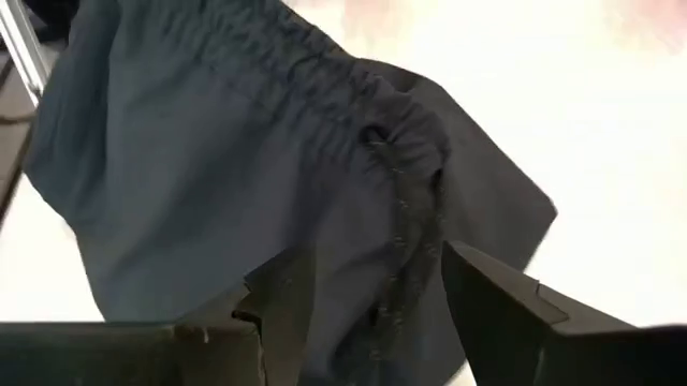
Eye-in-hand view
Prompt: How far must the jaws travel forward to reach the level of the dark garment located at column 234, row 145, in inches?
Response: 4.1 inches

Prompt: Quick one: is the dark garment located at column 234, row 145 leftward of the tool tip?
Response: yes

